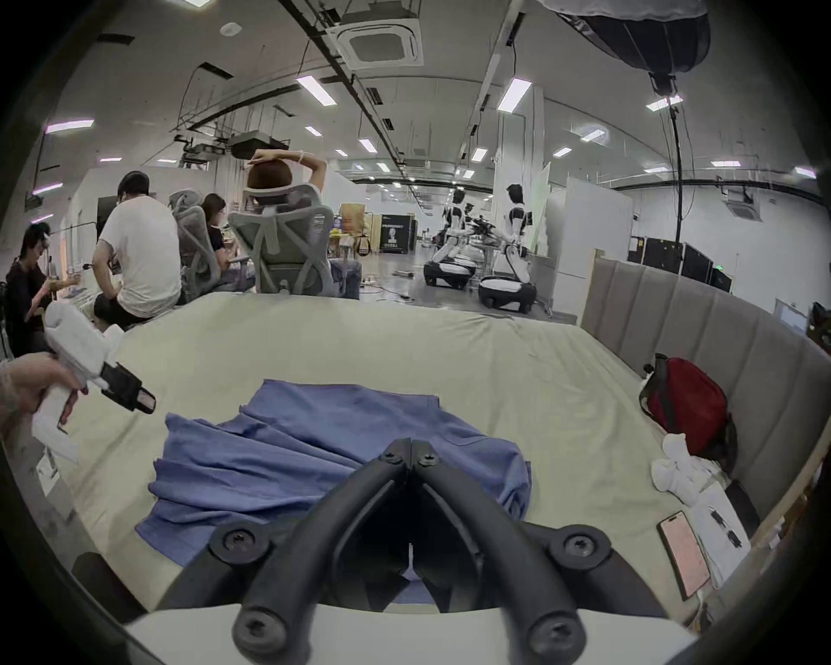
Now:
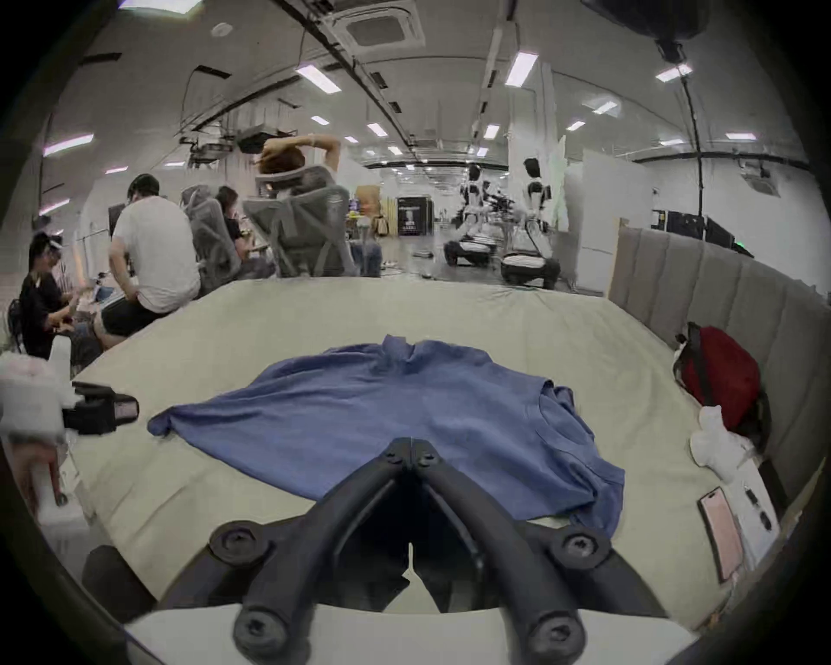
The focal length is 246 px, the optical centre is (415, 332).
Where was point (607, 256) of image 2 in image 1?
[583, 281]
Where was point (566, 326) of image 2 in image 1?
[535, 355]
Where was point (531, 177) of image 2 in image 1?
[513, 203]
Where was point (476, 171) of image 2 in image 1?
[460, 194]
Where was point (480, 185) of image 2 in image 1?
[463, 207]
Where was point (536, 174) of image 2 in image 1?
[519, 200]
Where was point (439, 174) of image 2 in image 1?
[425, 193]
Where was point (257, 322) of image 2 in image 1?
[236, 338]
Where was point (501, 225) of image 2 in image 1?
[482, 248]
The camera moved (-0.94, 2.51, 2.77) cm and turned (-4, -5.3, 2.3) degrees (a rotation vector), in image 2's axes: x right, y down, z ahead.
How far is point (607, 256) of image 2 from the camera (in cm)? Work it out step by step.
Match in image 1: (583, 281)
Lens distortion: too large to triangulate
Depth by eye ≈ 226.9 cm
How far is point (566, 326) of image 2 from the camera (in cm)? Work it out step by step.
Match in image 1: (535, 355)
Lens distortion: too large to triangulate
Depth by eye ≈ 63.6 cm
